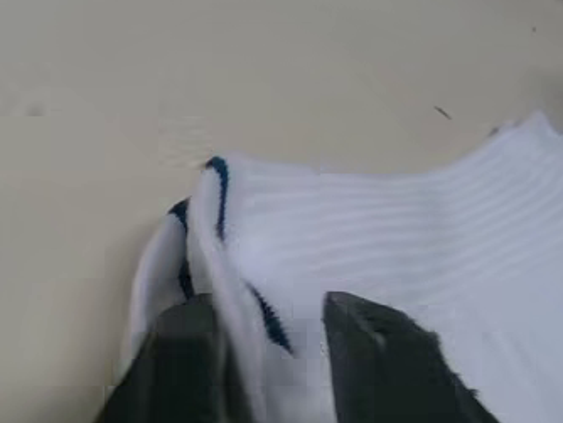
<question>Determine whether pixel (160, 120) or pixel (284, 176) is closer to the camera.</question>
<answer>Pixel (284, 176).</answer>
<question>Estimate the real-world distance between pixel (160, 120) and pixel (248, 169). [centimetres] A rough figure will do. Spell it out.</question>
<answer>Four centimetres.</answer>
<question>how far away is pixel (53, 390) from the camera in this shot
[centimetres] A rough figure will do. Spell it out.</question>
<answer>Eleven centimetres.</answer>
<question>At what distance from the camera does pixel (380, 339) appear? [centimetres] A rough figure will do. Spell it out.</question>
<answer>Eight centimetres.</answer>
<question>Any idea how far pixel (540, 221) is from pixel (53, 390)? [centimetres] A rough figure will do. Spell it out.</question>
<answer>Fourteen centimetres.</answer>
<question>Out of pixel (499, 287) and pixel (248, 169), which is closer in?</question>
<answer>Pixel (248, 169).</answer>
